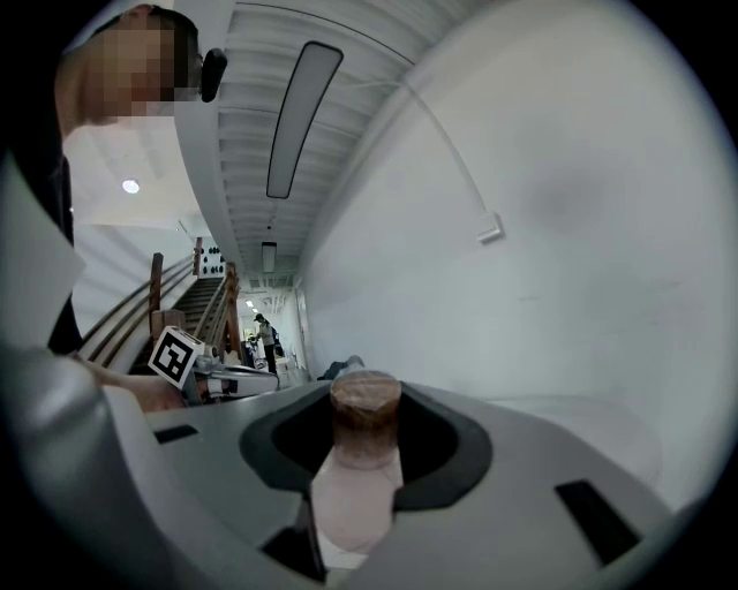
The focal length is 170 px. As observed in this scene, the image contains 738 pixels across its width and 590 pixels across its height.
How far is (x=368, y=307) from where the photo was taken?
1.26 metres

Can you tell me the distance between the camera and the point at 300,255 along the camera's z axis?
10.829ft

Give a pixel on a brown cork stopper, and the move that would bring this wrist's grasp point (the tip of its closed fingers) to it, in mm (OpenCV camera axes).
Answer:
(366, 402), offset (4, 3, -23)

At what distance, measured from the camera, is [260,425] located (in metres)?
0.05

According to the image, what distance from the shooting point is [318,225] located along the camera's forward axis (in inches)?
85.75

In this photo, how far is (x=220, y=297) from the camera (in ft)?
6.38

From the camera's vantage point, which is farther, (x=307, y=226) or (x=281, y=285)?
(x=281, y=285)

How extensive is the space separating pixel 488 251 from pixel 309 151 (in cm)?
168.4

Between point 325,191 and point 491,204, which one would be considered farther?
point 325,191

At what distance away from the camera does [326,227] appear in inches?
74.94

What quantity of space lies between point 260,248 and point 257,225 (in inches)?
29.00

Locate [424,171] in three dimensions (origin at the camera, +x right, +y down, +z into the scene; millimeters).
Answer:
(266, -615, 727)

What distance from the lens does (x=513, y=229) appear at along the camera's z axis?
0.45m

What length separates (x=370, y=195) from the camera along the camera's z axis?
113.2 cm

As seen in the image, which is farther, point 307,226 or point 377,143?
point 307,226

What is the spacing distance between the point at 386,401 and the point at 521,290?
60.3 centimetres

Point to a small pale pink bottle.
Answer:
(359,490)

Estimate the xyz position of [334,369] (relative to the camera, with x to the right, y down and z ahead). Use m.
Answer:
(-0.329, 0.674, 1.506)

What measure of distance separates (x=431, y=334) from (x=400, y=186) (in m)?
0.82
